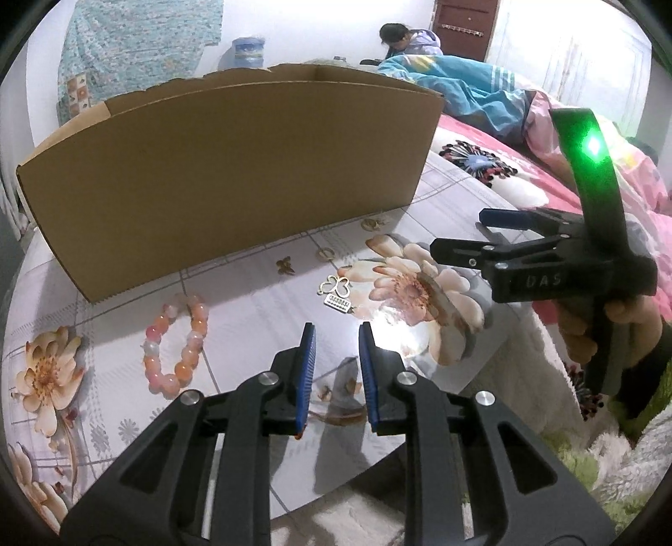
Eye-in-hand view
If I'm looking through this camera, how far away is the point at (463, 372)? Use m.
0.133 meters

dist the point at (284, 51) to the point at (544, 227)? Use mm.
2252 millimeters

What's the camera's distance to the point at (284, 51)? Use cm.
150.2 centimeters

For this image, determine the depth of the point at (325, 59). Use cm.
74.3 centimeters

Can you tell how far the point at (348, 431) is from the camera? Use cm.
10.6 centimeters

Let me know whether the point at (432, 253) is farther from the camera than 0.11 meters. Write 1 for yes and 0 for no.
1

